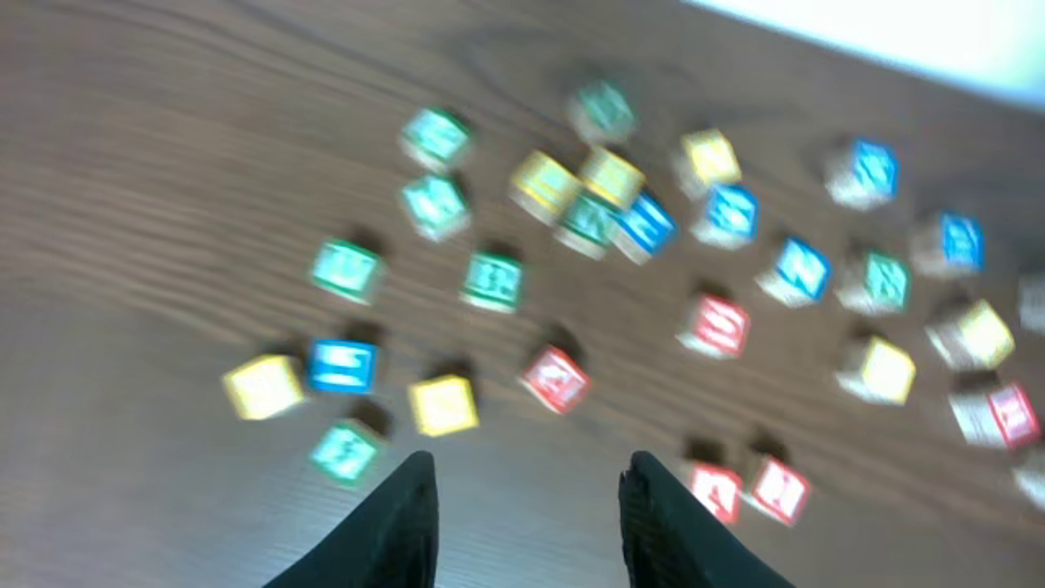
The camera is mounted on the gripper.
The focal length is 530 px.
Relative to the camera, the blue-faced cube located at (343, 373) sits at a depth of 12.7 inches.
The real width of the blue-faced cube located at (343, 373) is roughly 1.6 inches.
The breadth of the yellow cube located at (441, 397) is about 1.4 inches.
